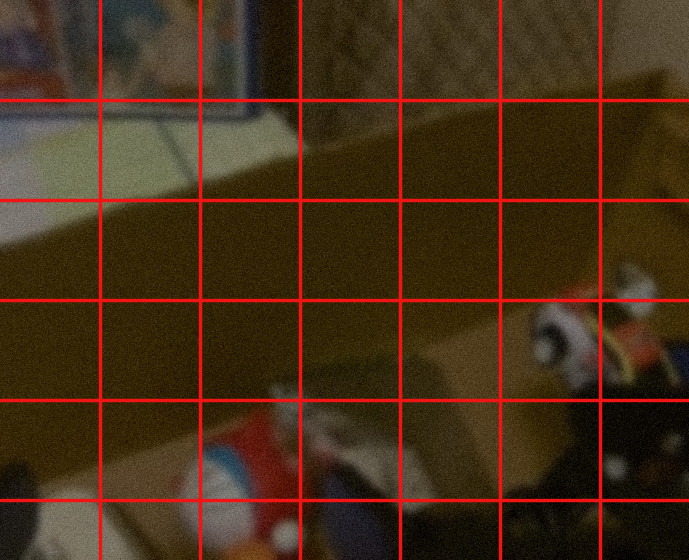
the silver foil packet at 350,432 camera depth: 23.2 cm
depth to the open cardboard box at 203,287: 21.1 cm
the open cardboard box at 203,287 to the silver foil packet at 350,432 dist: 6.7 cm
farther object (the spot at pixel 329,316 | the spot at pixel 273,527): The spot at pixel 329,316
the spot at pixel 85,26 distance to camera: 34.7 cm
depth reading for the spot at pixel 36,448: 22.9 cm
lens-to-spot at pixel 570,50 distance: 68.3 cm
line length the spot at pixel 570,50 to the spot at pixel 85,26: 50.5 cm
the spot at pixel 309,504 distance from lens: 22.6 cm
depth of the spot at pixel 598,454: 18.8 cm
